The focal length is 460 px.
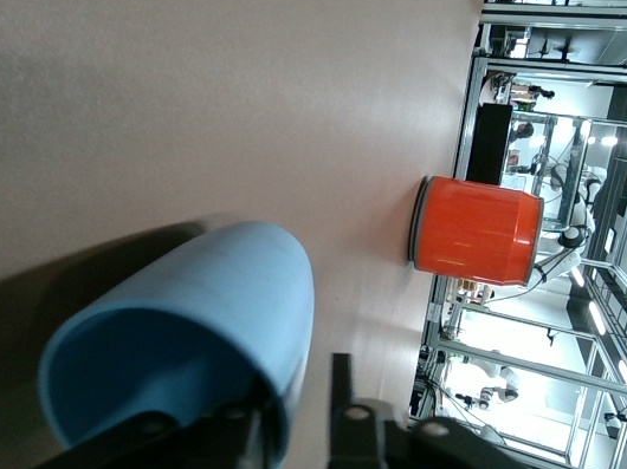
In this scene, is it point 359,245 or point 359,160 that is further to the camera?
point 359,245

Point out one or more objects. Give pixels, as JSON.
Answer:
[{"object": "cup", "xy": [193, 326]}]

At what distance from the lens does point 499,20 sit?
3.638 ft

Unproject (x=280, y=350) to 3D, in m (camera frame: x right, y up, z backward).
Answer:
(-0.010, -0.038, -0.152)

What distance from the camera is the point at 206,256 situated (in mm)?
166

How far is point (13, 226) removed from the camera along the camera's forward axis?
0.139 m

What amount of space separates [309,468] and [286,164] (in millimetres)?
343

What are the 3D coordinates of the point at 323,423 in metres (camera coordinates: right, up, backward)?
(0.011, -0.204, -0.499)

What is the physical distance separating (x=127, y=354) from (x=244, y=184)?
0.368 feet

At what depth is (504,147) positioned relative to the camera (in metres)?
1.714

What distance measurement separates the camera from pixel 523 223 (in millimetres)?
721

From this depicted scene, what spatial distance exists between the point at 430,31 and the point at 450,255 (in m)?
0.360

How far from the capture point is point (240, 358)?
195mm

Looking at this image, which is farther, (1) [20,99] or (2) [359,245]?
(2) [359,245]

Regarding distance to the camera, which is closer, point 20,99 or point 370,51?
point 20,99

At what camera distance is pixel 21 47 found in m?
0.131

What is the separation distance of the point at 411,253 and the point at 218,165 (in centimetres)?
62.9

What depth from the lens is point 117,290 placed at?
0.145m
